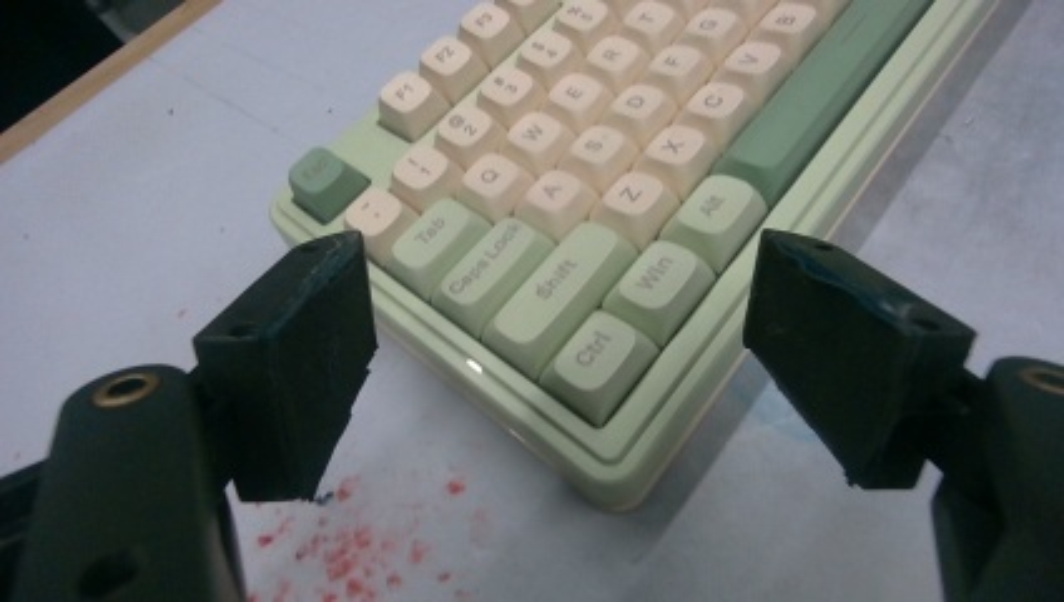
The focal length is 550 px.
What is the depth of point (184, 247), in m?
0.221
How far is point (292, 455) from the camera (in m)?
0.076
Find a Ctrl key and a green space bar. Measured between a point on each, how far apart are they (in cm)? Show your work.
Ctrl key: pixel (601, 364), depth: about 11.7 cm
Green space bar: pixel (766, 156), depth: about 13.5 cm
Difference across the image: about 6.6 cm
Depth difference = 13.5 - 11.7 = 1.8 cm
Straight-line distance = sqrt(difference across the image^2 + depth difference^2) = sqrt(6.6^2 + 1.8^2) = 6.8 cm
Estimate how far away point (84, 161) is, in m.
0.278
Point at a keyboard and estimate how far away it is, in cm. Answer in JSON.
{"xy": [560, 179], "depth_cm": 14.6}
